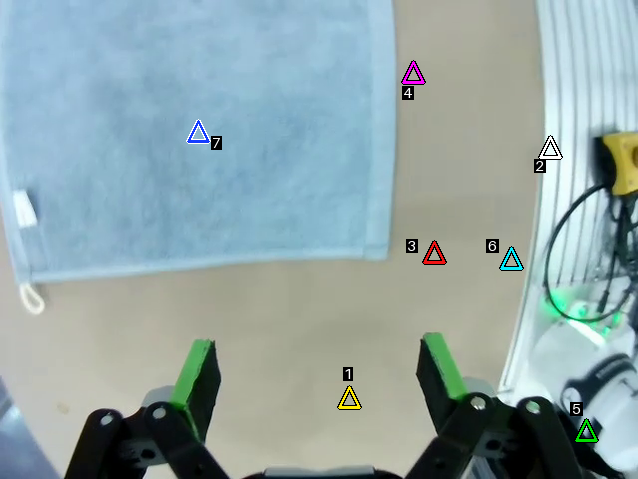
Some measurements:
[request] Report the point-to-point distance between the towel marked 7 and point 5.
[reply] ~563mm
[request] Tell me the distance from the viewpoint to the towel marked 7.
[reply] ~240mm
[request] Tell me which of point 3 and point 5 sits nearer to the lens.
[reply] point 3
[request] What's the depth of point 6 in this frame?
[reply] ~284mm
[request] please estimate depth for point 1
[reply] ~320mm
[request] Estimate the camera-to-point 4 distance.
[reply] ~234mm
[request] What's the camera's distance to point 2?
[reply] ~394mm
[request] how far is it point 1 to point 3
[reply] ~156mm
